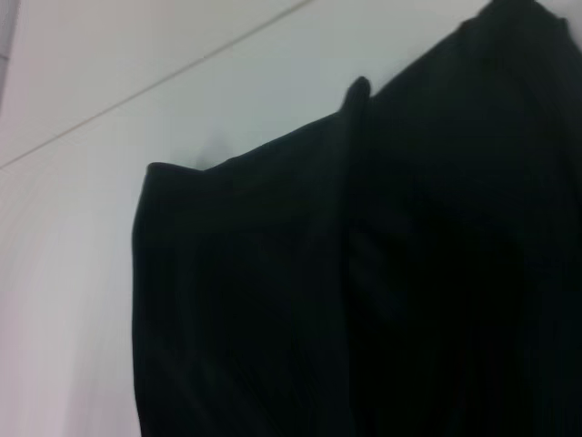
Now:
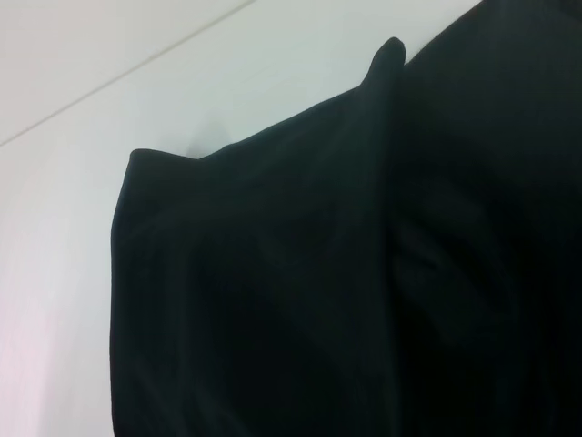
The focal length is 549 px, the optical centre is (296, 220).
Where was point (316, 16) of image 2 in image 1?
[304, 49]
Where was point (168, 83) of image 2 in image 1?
[179, 101]
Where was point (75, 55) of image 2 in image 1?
[96, 72]
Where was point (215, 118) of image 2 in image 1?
[219, 134]
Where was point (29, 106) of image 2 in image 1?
[55, 118]
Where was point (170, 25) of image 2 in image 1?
[181, 49]
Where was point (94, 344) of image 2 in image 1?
[117, 329]
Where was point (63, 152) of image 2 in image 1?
[87, 160]
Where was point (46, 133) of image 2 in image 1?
[71, 142]
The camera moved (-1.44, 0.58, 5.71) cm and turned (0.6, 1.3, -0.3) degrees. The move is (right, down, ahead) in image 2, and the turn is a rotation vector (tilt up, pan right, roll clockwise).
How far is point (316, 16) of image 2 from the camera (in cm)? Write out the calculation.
Same point in image 1: (304, 49)
Lens distortion: small
With the camera's turn undone = (304, 49) rotated by (-0.6, -1.3, 0.3) degrees = (292, 55)
Parallax in y = 55 - 16 = 39 px
Pixels from centre = 55 - 220 = -165 px
Depth = (focal length * move down - pixels from centre * move ahead) / parallax = (549 * 0.58 - (-165) * 5.71) / 39 = (318.42 - (-942.15)) / 39 = 1260.57 / 39 = 32.3 cm
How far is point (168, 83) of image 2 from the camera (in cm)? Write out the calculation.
Same point in image 1: (179, 101)
Lens distortion: small
With the camera's turn undone = (179, 101) rotated by (-0.6, -1.3, 0.3) degrees = (167, 106)
Parallax in y = 106 - 83 = 23 px
Pixels from centre = 106 - 220 = -114 px
Depth = (focal length * move down - pixels from centre * move ahead) / parallax = (549 * 0.58 - (-114) * 5.71) / 23 = (318.42 - (-650.94)) / 23 = 969.36 / 23 = 42.1 cm
